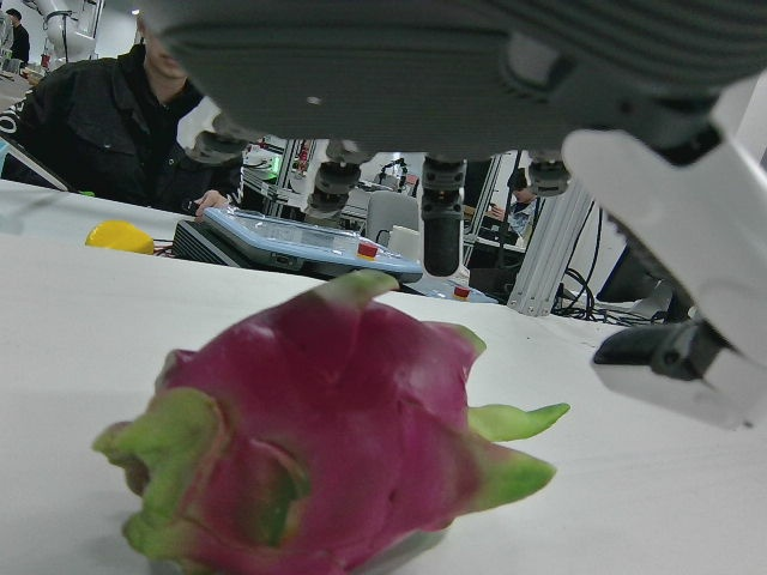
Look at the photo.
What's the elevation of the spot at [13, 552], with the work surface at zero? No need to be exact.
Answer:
0.00 metres
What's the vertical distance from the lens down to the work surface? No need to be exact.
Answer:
0.16 metres
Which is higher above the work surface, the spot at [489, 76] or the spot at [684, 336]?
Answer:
the spot at [489, 76]
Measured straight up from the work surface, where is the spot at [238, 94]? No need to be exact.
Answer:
0.16 metres
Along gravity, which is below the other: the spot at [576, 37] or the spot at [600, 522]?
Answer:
the spot at [600, 522]
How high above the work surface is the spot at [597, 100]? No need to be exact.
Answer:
0.17 metres
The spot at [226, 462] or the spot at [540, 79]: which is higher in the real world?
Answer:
the spot at [540, 79]
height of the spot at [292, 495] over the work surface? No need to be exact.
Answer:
0.07 metres
